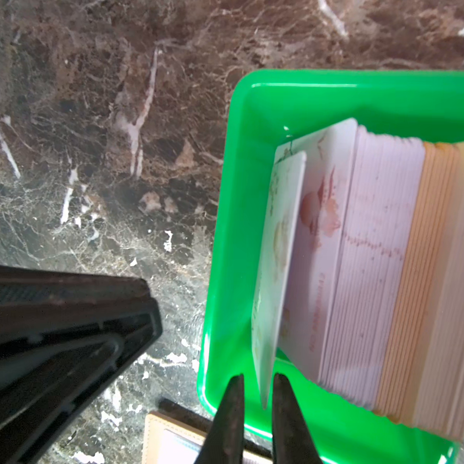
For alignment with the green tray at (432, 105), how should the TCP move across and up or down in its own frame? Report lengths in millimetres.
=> 58 millimetres to the right, then 86 millimetres up
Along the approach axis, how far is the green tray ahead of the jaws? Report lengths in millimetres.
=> 30 millimetres
